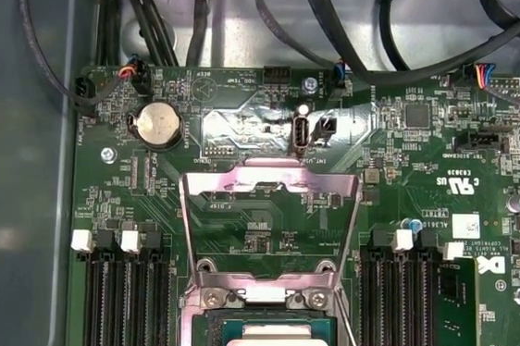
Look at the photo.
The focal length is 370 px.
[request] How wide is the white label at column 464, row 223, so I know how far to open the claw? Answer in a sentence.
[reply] I'd say 0.5 in.
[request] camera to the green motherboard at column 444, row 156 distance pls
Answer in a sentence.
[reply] The depth is 6.9 in.
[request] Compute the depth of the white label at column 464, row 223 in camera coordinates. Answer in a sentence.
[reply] The depth is 6.8 in.
